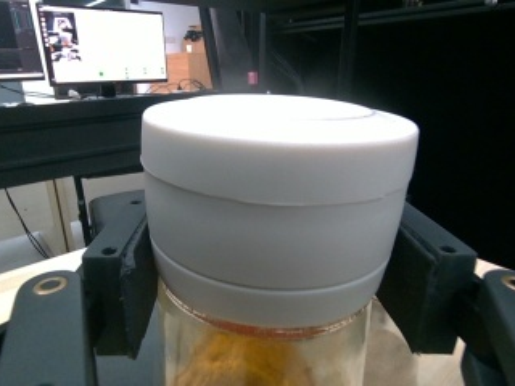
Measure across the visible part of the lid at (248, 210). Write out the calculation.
Actual span ≈ 5.4 cm
Opposite edges: (147, 210), (401, 210)
Span in pixels = 401 − 147 = 254 px
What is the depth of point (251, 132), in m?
0.06
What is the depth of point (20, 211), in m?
1.41
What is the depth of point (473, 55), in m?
1.00
